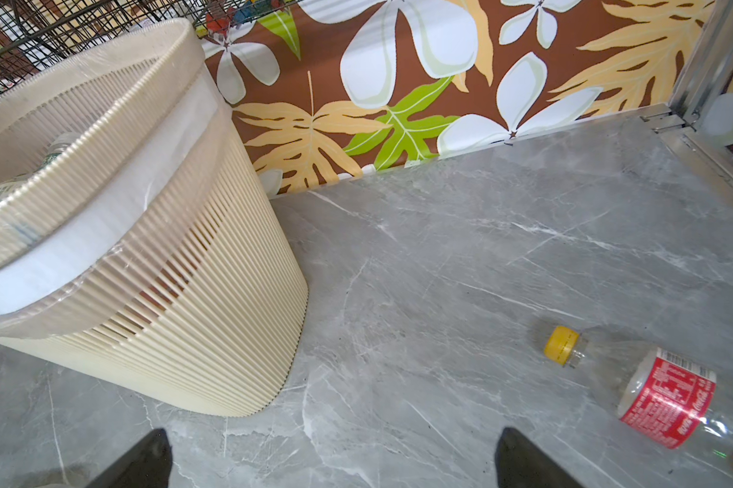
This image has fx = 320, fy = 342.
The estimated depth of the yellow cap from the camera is 27.7 cm.
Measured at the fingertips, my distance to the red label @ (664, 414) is 27.0 cm.
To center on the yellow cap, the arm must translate right.
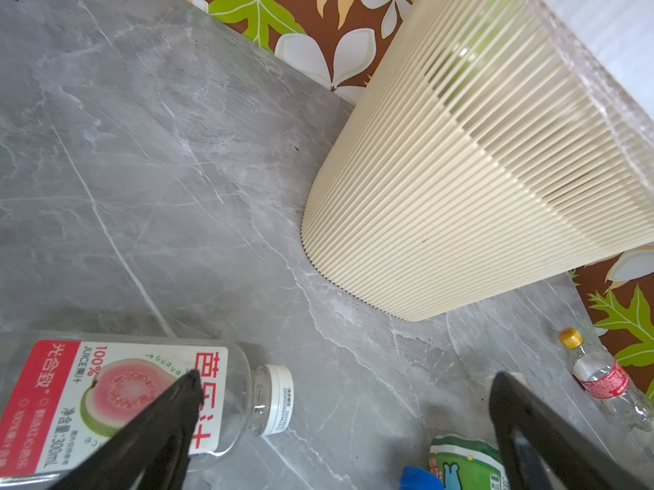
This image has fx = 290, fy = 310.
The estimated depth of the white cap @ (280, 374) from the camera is 20.1 cm.
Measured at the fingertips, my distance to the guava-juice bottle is 14.5 cm.
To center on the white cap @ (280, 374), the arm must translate left.
